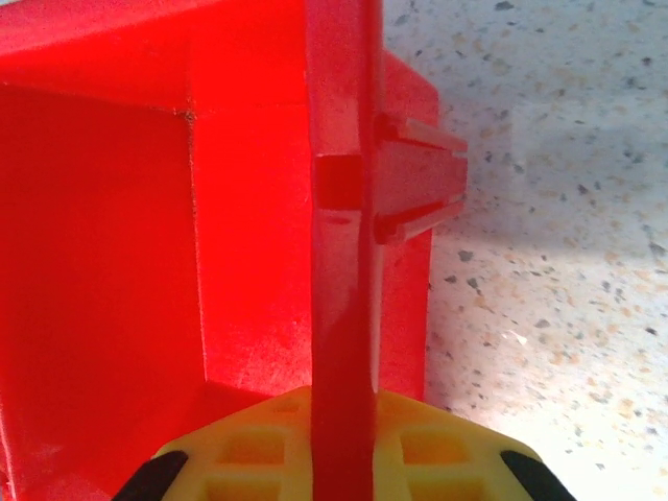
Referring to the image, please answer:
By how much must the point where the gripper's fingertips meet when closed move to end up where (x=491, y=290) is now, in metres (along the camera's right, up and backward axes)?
(0.046, 0.024, -0.031)

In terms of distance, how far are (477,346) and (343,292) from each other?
0.09 metres

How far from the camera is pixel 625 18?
97 millimetres

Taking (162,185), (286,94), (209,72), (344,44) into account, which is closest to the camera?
(344,44)

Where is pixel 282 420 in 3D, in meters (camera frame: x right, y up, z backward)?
(-0.010, -0.030, -0.073)

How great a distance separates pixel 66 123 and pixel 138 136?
0.077ft

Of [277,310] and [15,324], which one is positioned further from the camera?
[277,310]

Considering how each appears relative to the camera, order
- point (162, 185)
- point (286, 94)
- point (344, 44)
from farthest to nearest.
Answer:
1. point (162, 185)
2. point (286, 94)
3. point (344, 44)

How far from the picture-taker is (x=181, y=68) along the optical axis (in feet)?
0.31

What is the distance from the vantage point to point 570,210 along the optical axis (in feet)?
0.36

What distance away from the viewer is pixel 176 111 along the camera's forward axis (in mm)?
148

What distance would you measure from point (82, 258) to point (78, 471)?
0.233 ft

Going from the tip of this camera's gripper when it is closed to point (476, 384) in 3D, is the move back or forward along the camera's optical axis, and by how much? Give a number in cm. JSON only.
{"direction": "forward", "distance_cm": 3.9}

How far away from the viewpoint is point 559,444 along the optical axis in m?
0.12

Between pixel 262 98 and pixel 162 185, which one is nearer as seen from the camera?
pixel 262 98

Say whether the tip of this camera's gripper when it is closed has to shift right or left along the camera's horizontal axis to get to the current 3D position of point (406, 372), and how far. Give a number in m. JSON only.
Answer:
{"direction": "right", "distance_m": 0.020}

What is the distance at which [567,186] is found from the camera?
0.359ft

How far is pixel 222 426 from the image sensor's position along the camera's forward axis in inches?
2.78

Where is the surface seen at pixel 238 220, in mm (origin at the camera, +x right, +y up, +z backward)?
(-37, 13, -157)

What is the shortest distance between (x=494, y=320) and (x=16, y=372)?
0.465ft

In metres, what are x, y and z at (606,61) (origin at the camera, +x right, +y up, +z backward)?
(0.068, 0.048, -0.101)

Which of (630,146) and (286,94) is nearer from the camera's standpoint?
(630,146)

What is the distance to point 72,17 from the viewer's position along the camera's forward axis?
76mm

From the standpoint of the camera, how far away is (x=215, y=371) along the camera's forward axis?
17.8 cm

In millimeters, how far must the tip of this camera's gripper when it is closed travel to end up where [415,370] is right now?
44

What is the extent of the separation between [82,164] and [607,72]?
149 mm

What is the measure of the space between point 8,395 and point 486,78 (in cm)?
16.3
